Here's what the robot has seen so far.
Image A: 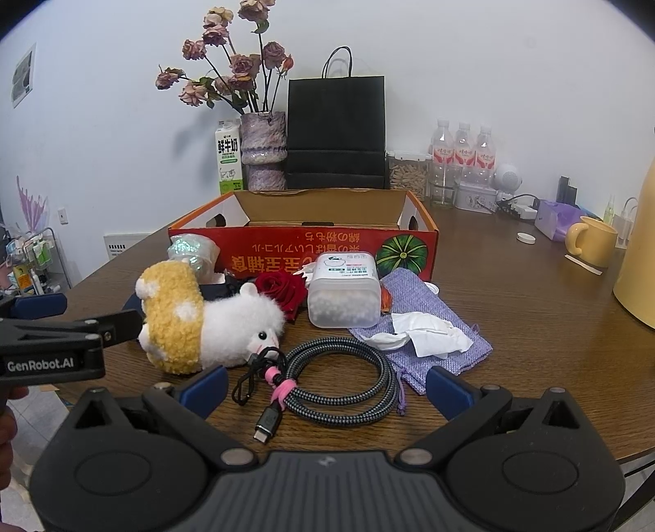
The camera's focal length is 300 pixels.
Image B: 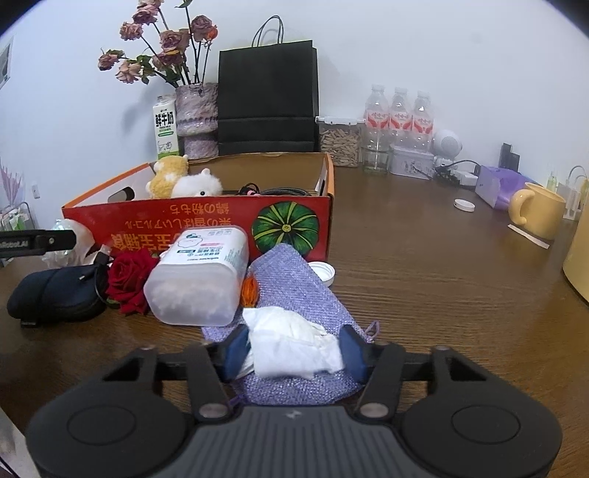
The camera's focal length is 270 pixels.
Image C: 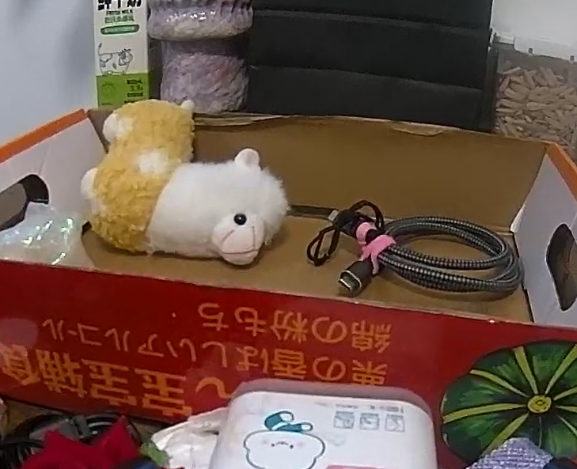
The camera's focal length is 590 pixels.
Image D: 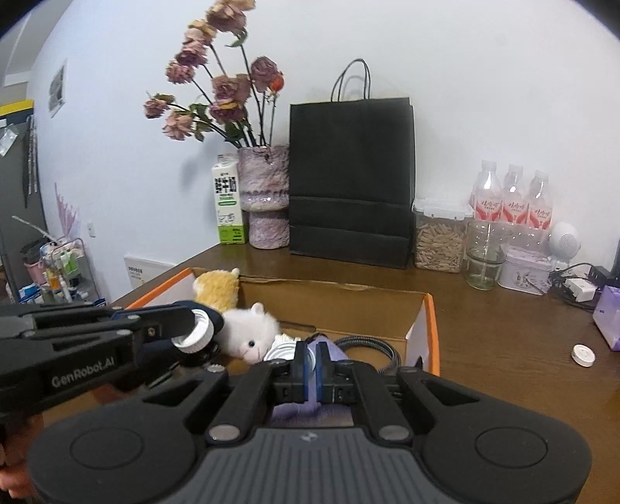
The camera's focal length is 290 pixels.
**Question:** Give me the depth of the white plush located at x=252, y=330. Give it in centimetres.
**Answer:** 31.1cm

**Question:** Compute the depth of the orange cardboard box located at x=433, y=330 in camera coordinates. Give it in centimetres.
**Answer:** 24.4cm

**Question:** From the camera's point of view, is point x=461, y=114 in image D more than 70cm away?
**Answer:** Nope

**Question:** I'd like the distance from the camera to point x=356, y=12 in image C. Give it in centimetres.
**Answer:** 59.0cm

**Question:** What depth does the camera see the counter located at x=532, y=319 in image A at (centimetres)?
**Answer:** 29.2cm

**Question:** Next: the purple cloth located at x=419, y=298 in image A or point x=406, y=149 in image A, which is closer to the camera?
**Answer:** The purple cloth located at x=419, y=298 in image A

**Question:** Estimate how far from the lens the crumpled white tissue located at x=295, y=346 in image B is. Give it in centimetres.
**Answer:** 14.1cm

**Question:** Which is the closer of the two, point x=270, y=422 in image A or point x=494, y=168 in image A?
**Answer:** Point x=270, y=422 in image A

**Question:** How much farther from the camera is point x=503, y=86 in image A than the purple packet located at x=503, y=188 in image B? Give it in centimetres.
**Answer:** 18.9cm

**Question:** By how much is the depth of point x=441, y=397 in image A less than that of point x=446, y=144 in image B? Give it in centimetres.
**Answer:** 47.6cm

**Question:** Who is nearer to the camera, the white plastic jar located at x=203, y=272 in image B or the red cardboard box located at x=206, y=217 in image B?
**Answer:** The white plastic jar

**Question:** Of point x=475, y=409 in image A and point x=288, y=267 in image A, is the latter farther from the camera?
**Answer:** Yep

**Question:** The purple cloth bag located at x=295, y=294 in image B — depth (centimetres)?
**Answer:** 19.8cm

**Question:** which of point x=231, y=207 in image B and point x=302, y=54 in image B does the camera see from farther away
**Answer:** Point x=302, y=54 in image B

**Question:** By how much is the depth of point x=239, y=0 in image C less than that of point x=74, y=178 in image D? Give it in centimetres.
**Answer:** 55.6cm

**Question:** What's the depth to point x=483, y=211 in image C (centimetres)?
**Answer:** 37.9cm

